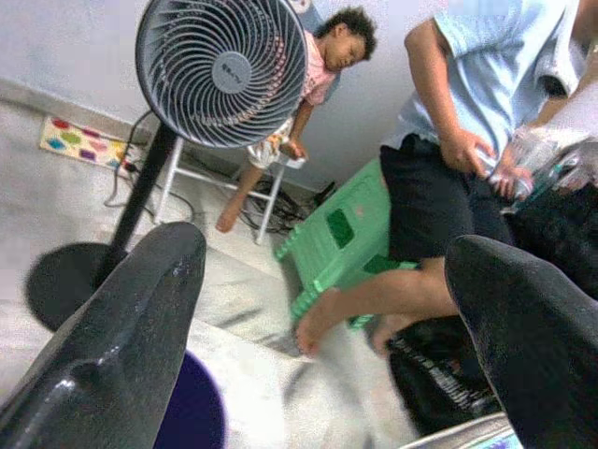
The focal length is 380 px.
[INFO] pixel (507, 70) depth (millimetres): 985
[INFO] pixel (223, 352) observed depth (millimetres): 1019
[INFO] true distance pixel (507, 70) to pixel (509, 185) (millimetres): 358
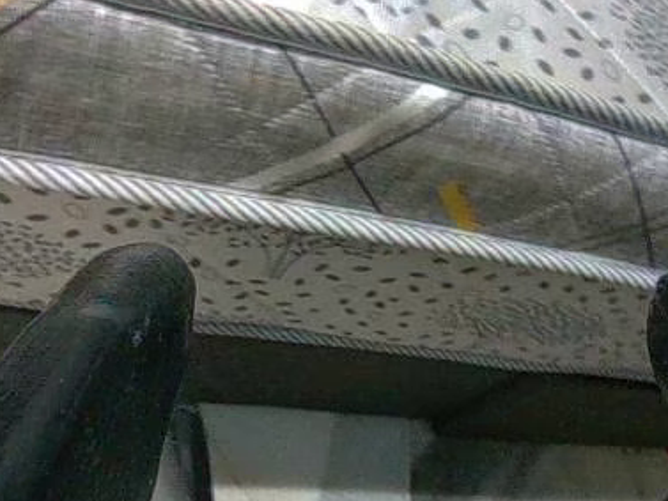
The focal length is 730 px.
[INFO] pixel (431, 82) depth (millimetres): 262
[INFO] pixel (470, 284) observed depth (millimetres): 336
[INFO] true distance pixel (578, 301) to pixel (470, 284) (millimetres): 60
